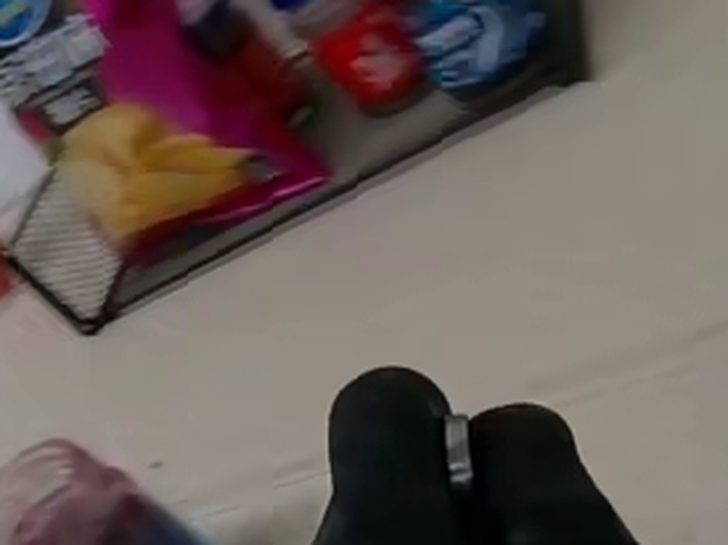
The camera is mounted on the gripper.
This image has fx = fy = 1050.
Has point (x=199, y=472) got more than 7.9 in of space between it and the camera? yes
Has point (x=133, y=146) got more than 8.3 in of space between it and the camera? yes
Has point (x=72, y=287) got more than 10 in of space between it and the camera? yes
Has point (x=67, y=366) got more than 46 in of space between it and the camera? no
